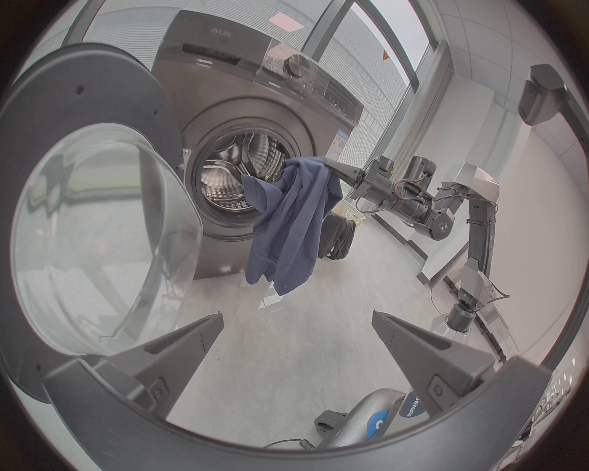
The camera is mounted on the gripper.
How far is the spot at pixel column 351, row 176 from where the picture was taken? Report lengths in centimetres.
It's roughly 27.0 centimetres from the lens.

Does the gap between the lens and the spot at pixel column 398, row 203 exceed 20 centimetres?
yep

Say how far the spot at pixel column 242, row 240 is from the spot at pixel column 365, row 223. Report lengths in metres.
I get 1.946 metres.

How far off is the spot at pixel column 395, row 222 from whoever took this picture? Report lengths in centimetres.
226.0 centimetres, roughly.

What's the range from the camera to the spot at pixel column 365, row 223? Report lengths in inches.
The depth is 83.2 inches.

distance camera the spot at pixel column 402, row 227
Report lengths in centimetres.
I'd say 218.4 centimetres.

